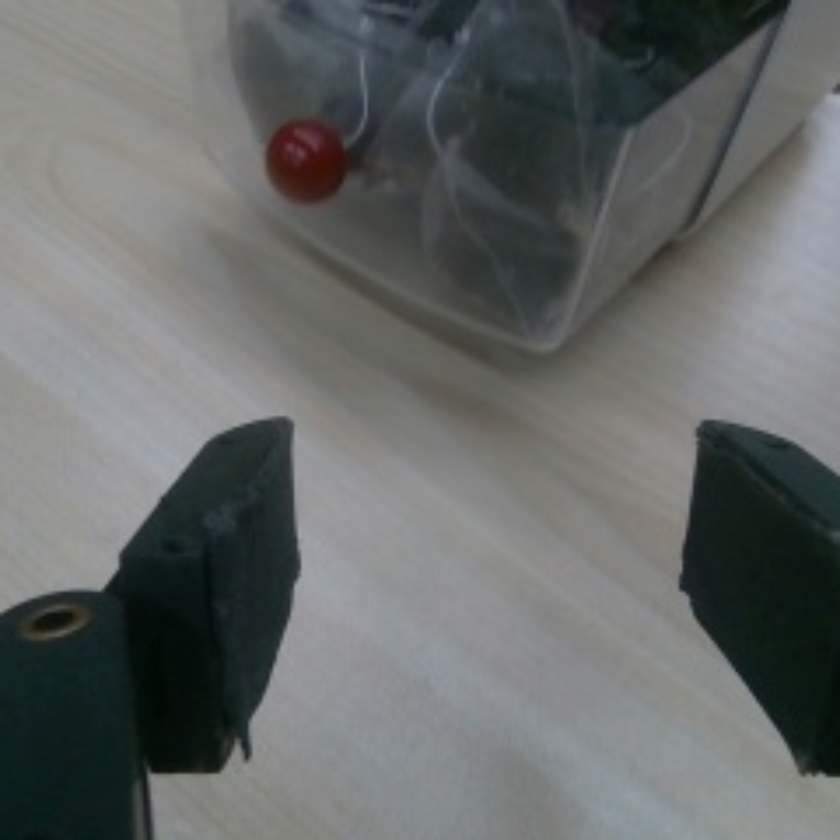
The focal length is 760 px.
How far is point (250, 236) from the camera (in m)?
0.230
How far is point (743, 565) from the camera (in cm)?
8.8
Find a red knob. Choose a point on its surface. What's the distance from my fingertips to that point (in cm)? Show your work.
Where the fingertips would meet: at (482, 464), depth ~ 11.2 cm
Red knob: at (309, 159), depth ~ 15.6 cm
Forward = object depth - fingertip depth = 15.6 - 11.2 = 4.4 cm
Right of the fingertips ~ -3.2 cm
Down from the fingertips ~ -6.0 cm
Total distance = sqrt(forward**2 + right**2 + down**2) = sqrt(4.4**2 + (-3.2)**2 + (-6.0)**2) = 8.1 cm
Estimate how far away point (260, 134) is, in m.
0.179
